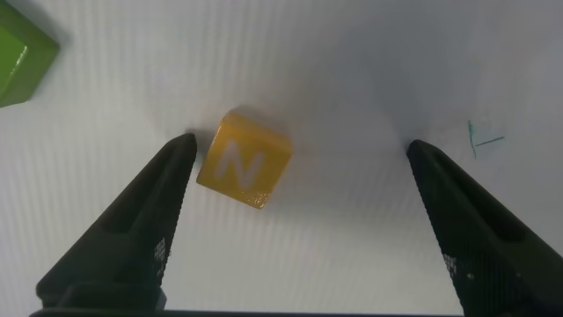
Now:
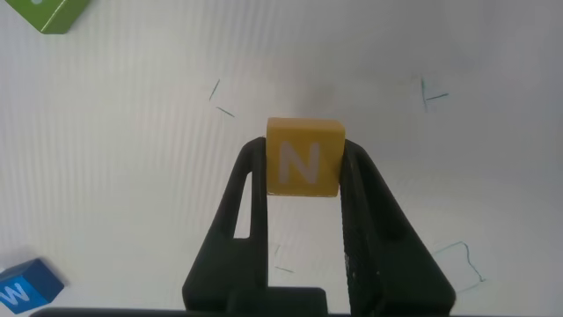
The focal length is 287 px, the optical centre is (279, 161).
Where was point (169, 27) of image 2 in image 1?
[148, 79]
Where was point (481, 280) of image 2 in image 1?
out of view
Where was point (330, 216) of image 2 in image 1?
[361, 283]
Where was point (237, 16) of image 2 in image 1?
[232, 59]
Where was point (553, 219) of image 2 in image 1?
out of view
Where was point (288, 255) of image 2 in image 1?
out of view
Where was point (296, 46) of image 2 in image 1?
[311, 90]
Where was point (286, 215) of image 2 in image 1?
[307, 285]
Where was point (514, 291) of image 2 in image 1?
out of view
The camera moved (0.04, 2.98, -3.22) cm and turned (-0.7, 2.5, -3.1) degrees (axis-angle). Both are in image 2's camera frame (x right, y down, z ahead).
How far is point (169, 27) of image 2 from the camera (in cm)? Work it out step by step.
In image 1: (148, 79)
Lens distortion: small
Corrected for the turn = (148, 79) rotated by (0.7, -2.5, 3.1) degrees = (137, 66)
Disparity in y = 66 - 27 = 39 px
Pixels from centre = 66 - 161 = -95 px
Depth = (focal length · move down - pixels from centre · move ahead) / disparity = (287 · 2.98 - (-95) · (-3.22)) / 39 = (855.26 - 305.9) / 39 = 549.36 / 39 = 14.1 cm
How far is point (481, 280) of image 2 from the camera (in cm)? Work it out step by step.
In image 1: out of view, so can't triangulate
Depth by eye ≈ 21.0 cm
